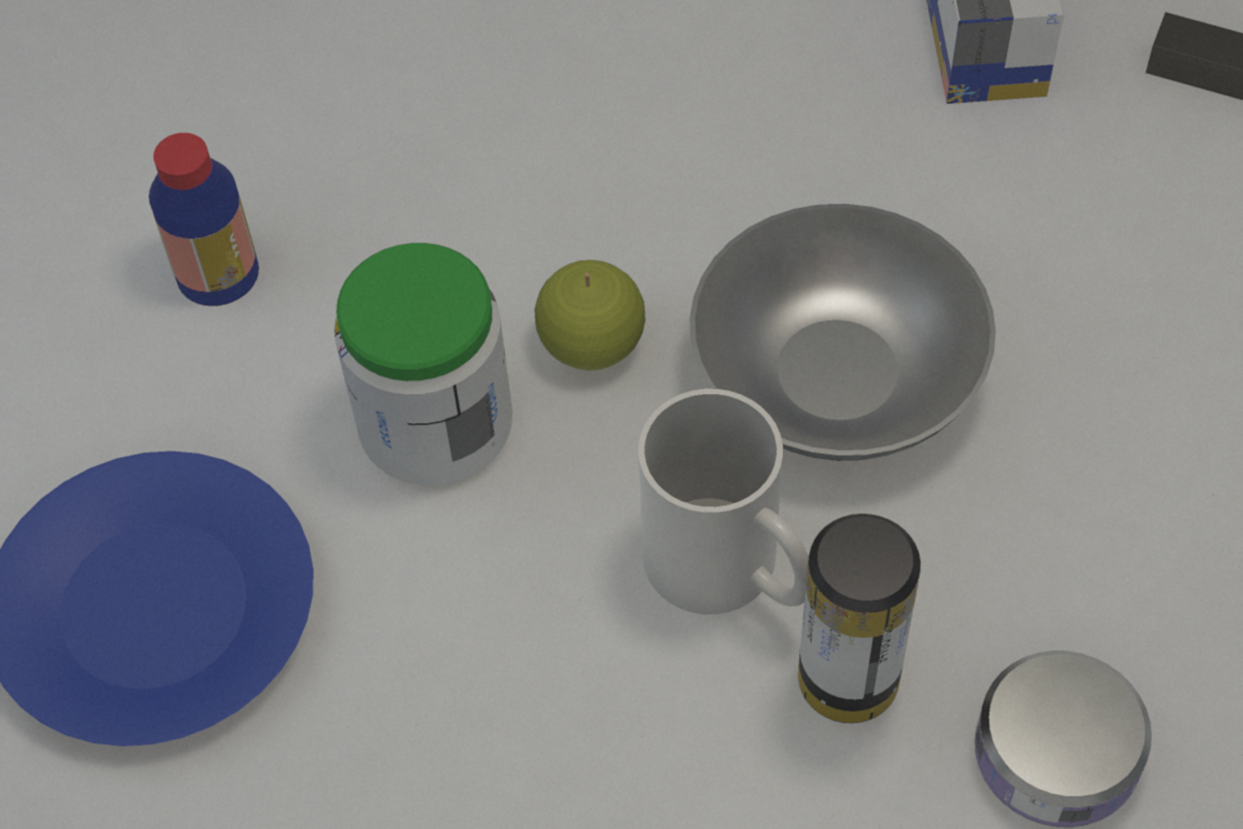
- Report the depth value at the can at 856,616. I need it in m. Roughly is fine.
- Roughly 1.03 m
- For the log: distance between the point at 704,509 and the plate at 151,598 in m? Roughly is fine.
- Roughly 0.32 m
- Determine the distance from the jar at 423,363 to the point at 1024,756. I need it in m. Roughly is fine.
- Roughly 0.36 m
- From the point at 785,356, how far is the can at 856,616 in m? Roughly is fine.
- Roughly 0.26 m
